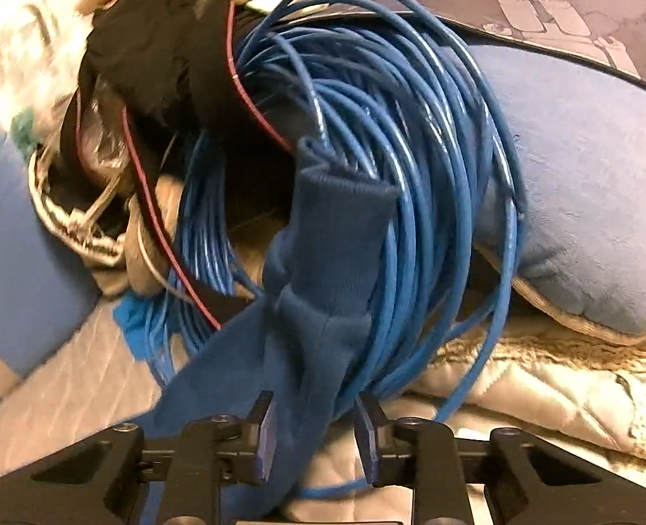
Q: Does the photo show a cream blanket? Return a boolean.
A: True
